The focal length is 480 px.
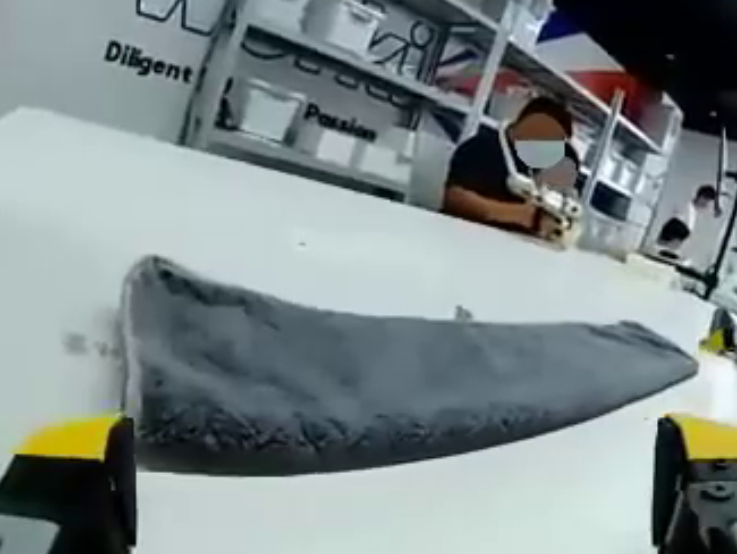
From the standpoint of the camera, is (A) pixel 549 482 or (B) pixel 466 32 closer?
(A) pixel 549 482

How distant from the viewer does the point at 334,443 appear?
0.758ft

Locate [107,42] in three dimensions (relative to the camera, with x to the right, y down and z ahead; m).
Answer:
(-1.452, -1.194, 2.078)

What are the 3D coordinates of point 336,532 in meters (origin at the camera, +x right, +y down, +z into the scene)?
(-0.016, 0.113, 0.190)

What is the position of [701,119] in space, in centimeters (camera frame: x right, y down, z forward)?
(447.9, -197.4, 501.3)

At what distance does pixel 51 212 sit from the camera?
0.387 meters

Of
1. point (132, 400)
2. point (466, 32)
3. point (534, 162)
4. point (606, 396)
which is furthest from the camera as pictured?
point (466, 32)

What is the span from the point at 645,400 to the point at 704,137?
6862 millimetres

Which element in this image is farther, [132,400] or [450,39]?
[450,39]

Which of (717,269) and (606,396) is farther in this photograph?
(717,269)

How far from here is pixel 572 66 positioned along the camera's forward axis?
402.2 centimetres

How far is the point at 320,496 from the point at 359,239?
55.1 centimetres

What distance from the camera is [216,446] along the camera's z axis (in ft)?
0.654

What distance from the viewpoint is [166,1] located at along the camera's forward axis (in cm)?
214.5

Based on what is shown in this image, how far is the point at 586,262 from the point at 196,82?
2.241m

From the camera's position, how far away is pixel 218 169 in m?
0.923

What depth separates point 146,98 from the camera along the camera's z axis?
2.341m

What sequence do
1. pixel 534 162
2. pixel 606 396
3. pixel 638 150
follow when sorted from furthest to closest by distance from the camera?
pixel 638 150 > pixel 534 162 > pixel 606 396

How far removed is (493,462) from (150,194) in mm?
515

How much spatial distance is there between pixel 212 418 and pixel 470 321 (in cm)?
32.7

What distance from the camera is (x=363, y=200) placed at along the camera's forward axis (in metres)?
1.153

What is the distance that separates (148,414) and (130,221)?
1.085ft

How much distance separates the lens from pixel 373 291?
0.521 metres
